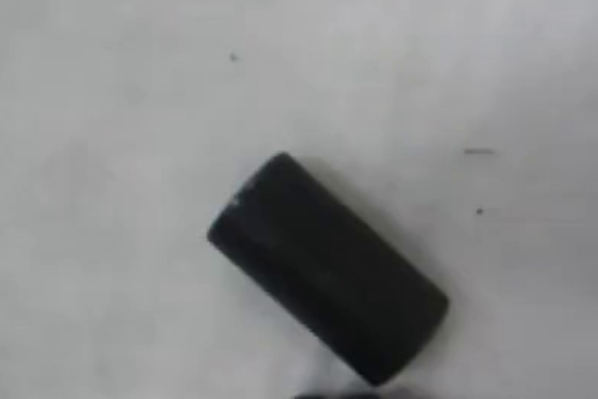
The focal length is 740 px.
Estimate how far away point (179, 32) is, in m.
0.12
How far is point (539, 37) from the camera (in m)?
0.12
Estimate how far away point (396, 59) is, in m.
0.12
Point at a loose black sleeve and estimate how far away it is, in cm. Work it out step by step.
Location: (333, 270)
Edges: (240, 190), (421, 350)
Span in the image = √((421 − 240)² + (350 − 190)²) = 242 px
Actual span ≈ 3.6 cm
Distance from the camera = focal length × actual span ÷ span in the image = 740 × 3.6 ÷ 242 = 11.0 cm
